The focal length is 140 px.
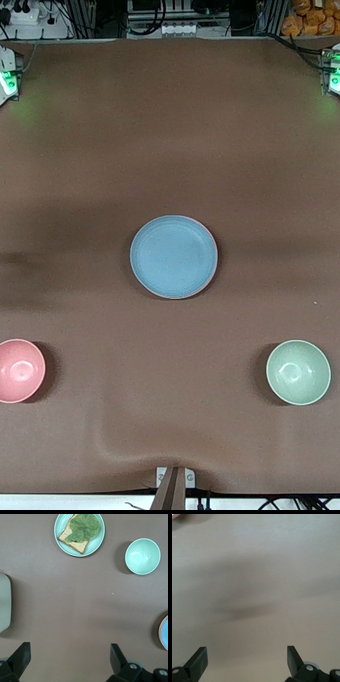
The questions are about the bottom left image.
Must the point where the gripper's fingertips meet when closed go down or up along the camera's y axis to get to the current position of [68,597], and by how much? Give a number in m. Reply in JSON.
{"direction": "up", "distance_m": 0.065}

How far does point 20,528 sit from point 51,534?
12.8 centimetres

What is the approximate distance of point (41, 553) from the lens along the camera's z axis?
1.839 feet

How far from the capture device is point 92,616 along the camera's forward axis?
1.972ft

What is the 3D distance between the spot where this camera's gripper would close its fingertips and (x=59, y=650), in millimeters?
496

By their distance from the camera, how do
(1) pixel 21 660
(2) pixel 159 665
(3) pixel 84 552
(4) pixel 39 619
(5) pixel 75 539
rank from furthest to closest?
1. (2) pixel 159 665
2. (4) pixel 39 619
3. (3) pixel 84 552
4. (5) pixel 75 539
5. (1) pixel 21 660

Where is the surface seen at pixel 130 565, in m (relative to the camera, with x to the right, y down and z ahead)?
(0.188, -0.133, 0.559)

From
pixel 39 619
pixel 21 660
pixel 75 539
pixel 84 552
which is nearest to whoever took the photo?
pixel 21 660

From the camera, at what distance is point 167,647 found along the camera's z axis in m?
0.601

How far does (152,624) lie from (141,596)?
142 mm

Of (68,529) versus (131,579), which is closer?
(68,529)

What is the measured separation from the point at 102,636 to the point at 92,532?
0.440m

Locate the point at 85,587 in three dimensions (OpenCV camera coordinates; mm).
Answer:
(6, -46, 585)

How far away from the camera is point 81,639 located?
0.613 metres

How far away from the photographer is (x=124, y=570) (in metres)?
0.581

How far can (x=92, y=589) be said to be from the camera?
1.924 feet

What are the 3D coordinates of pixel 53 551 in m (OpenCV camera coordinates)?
(-0.126, -0.194, 0.561)

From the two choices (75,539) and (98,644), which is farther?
(98,644)

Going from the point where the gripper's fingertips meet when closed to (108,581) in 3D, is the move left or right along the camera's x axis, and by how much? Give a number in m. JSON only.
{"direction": "right", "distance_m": 0.118}

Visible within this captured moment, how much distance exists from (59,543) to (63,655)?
492 millimetres

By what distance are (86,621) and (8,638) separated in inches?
14.42

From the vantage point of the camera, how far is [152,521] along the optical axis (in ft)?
1.839

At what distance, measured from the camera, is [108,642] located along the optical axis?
2.030 feet

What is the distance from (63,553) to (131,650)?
0.528 metres

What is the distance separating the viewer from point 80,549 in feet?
1.767

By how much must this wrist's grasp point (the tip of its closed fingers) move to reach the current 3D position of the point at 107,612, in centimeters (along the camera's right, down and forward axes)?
(12.0, 0.2, 43.9)
